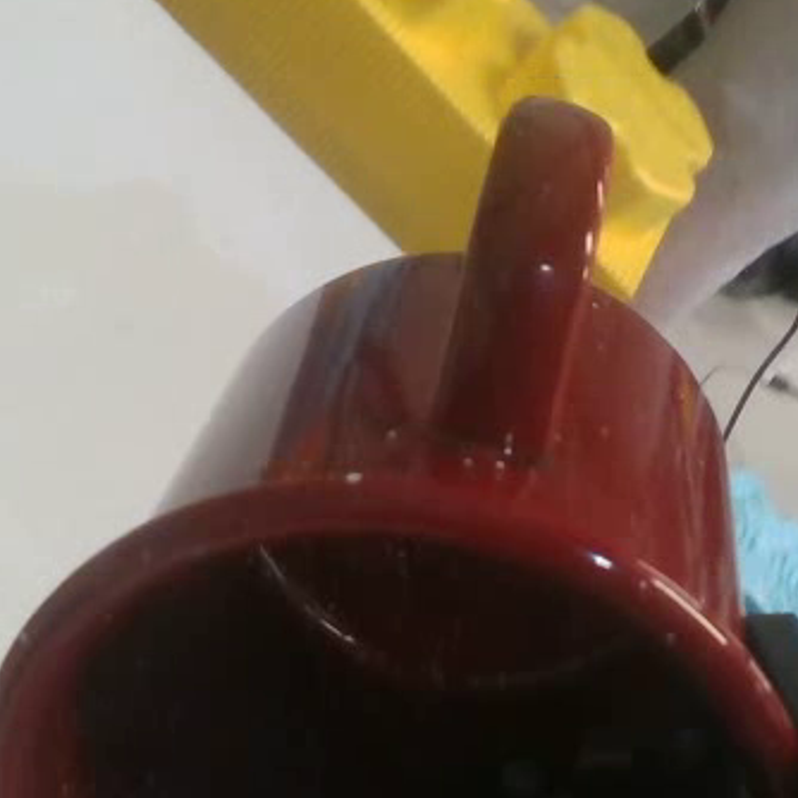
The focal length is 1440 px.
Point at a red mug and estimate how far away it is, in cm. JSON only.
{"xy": [395, 579], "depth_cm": 21.9}
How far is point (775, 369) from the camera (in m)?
1.854
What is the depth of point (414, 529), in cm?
13.2
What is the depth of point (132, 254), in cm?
43.9
